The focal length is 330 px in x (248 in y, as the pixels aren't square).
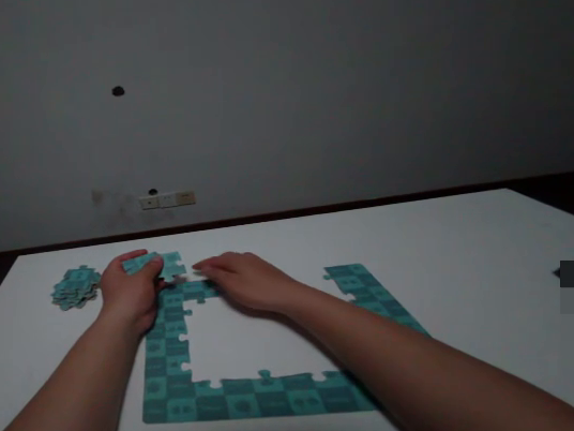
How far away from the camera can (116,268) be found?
15.72 inches

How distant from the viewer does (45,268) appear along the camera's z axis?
498 mm

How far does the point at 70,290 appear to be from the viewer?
0.40 m

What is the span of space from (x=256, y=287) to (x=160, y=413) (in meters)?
0.19

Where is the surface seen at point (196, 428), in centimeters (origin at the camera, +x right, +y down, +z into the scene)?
(-7.7, 26.4, 27.9)

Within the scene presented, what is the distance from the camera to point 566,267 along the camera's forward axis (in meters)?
0.52

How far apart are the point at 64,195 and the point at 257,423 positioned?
1460 millimetres

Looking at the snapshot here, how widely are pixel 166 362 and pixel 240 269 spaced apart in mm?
165

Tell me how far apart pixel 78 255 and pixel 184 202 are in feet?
3.13

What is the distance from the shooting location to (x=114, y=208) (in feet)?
4.61

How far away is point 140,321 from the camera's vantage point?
0.35 meters

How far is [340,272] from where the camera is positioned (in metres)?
0.50

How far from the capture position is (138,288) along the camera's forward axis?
1.174 feet

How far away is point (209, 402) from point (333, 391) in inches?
4.76

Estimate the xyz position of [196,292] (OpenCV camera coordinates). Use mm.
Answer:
(-119, 141, 445)

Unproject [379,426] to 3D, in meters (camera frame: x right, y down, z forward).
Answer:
(0.079, 0.242, 0.312)

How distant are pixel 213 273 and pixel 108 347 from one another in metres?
0.17

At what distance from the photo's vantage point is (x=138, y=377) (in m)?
0.31
